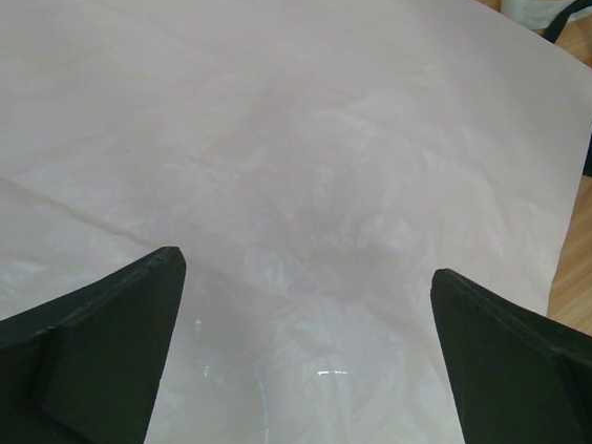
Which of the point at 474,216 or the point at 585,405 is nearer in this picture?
the point at 585,405

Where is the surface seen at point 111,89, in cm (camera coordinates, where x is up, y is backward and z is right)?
(8.9, -30.6, -12.5)

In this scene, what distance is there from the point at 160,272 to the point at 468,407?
0.091m

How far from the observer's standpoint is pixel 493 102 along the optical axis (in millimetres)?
349

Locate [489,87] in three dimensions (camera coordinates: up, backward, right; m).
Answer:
(0.106, -0.351, 0.152)

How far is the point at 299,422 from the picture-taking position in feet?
0.900

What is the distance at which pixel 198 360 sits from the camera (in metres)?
0.274

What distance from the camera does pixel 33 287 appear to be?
0.269 m

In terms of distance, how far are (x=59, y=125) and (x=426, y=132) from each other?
255 millimetres

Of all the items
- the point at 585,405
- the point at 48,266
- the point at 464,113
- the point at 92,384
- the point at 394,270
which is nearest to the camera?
the point at 585,405

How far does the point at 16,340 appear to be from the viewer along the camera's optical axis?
7.4 centimetres

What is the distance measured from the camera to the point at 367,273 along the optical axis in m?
0.303

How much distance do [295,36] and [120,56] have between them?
4.97 inches

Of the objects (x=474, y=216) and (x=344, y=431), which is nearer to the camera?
(x=344, y=431)

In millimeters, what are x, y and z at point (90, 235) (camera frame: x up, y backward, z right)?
(-8, -281, -127)

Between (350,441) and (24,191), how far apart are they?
253mm

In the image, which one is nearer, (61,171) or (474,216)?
(61,171)

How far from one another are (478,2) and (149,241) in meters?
0.326

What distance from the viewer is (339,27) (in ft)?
1.134

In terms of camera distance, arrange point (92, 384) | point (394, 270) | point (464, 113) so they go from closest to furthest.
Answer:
point (92, 384) → point (394, 270) → point (464, 113)

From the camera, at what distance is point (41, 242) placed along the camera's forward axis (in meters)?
0.276

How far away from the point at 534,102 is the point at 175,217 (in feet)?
0.943

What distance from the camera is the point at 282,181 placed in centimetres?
30.9
